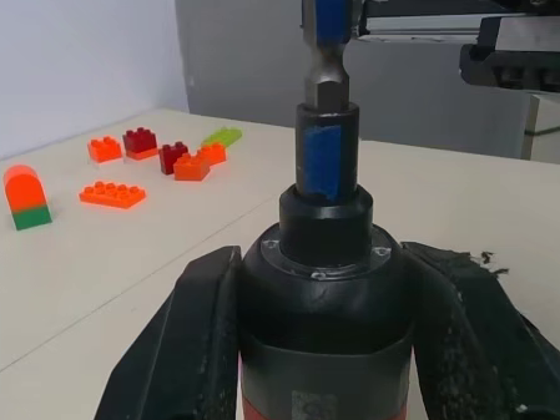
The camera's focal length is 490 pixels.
When you look at this picture and think about how far things are from the camera, which would you say is nearer, point [75, 127] or point [257, 266]?
point [257, 266]

Tell me how far into the scene point [452, 291] sits, measured from the camera. Measure in cm. Number only.
7.3

Work out how far point [75, 127] is from point [142, 278]. Measure in cm. Number only.
45.7

nearer the camera? point [142, 278] or point [356, 223]
point [356, 223]

